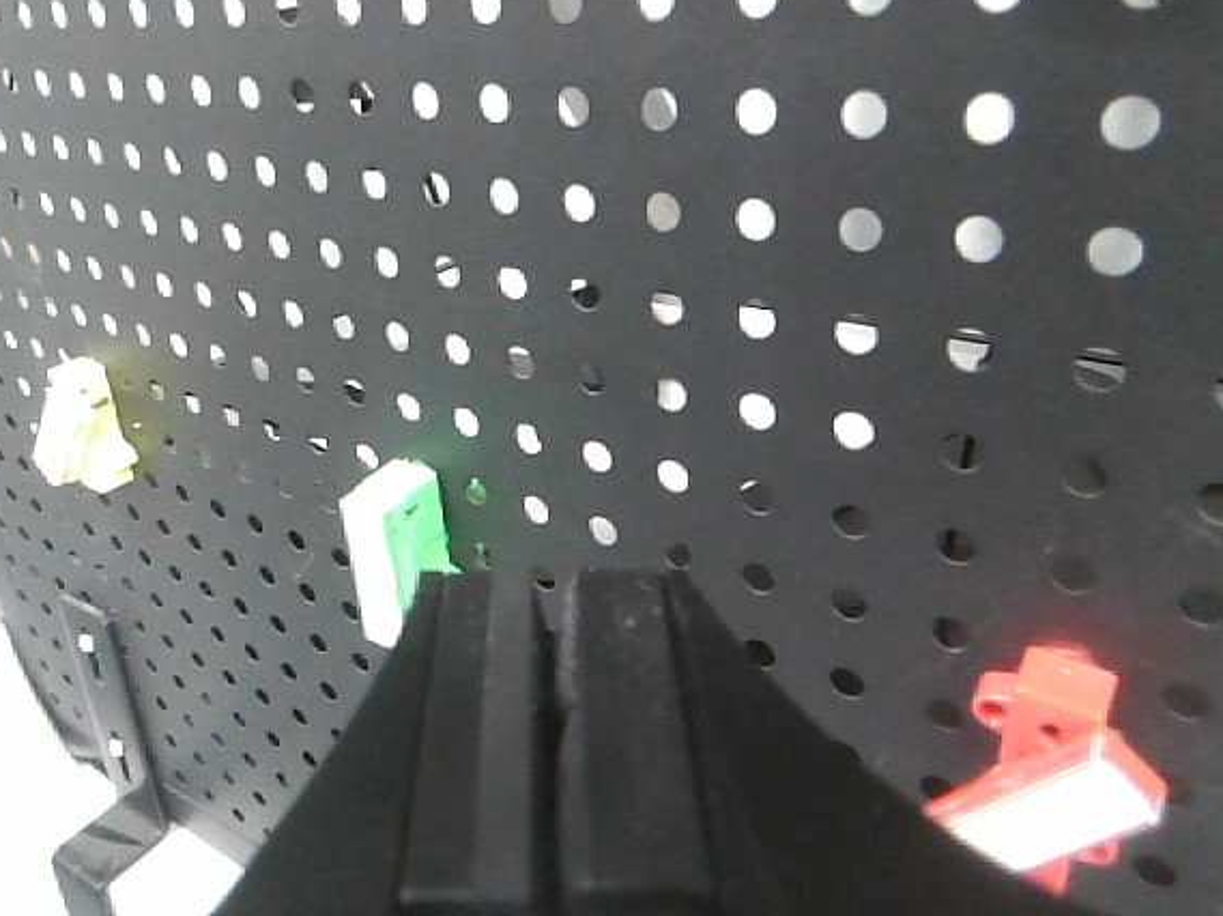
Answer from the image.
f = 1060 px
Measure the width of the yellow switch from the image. 0.023 metres
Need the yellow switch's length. 0.036 metres
